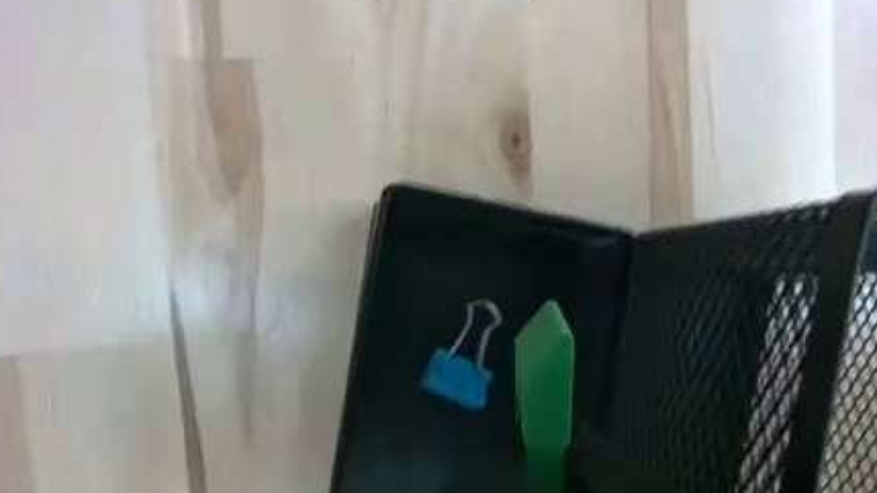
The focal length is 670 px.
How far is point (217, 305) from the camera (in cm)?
15.4
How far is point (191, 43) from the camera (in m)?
0.148
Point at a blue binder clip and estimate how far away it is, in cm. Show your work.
Position in the image: (456, 379)
Endpoints: (449, 400), (493, 304)
Span in pixels = sqrt((493 - 449)^2 + (400 - 304)^2) = 106 px
Actual span ≈ 2.6 cm
Distance = focal length * actual span / span in pixels = 670 * 2.6 / 106 = 16.4 cm
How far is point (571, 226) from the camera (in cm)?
16.5
